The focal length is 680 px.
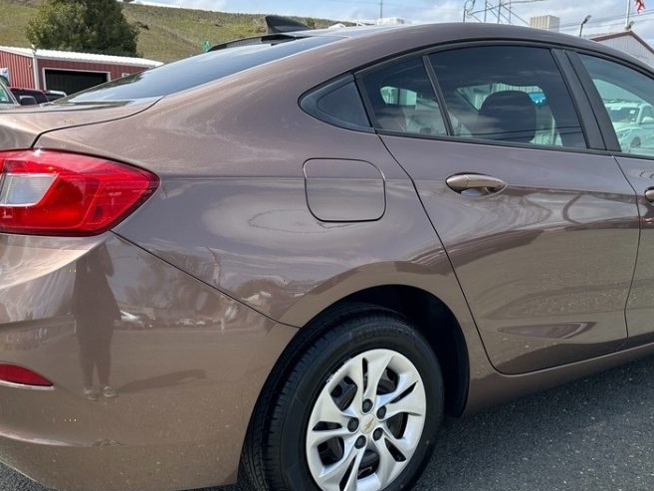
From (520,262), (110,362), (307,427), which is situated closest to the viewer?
(110,362)

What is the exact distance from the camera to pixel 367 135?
2.15 m

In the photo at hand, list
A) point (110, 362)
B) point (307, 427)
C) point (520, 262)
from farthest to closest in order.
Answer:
point (520, 262)
point (307, 427)
point (110, 362)

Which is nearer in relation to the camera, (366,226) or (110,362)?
(110,362)

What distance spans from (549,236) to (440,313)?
1.70 feet

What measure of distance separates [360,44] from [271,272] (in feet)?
3.14

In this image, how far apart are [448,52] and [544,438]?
163 centimetres

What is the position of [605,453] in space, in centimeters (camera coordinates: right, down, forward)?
(113, 85, 269)

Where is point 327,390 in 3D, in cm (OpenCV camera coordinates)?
(0, 44, 201)

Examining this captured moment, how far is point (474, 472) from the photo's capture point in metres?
2.55

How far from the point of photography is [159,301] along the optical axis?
1.70 meters

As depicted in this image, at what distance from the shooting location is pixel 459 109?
2443 mm

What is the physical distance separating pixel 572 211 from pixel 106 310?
1732mm

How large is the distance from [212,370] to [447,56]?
145cm

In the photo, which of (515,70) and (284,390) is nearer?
(284,390)

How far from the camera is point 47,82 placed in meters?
35.0

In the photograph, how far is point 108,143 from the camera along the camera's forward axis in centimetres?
177

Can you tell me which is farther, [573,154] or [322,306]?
[573,154]

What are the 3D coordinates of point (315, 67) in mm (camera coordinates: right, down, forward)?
(-37, -565, 2191)

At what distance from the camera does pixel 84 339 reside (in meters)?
1.65

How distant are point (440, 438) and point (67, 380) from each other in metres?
1.69

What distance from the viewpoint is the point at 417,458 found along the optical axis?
7.48 ft

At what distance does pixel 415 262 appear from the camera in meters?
2.11
